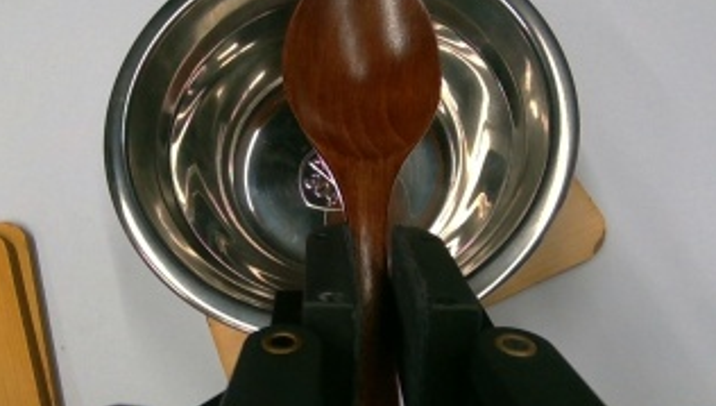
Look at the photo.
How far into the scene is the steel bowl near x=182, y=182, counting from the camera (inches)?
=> 6
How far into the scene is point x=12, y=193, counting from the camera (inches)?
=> 8
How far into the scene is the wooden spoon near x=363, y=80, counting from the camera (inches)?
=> 4
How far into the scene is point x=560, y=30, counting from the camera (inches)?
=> 8
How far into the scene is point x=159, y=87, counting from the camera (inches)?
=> 6
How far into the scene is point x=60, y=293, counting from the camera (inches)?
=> 7
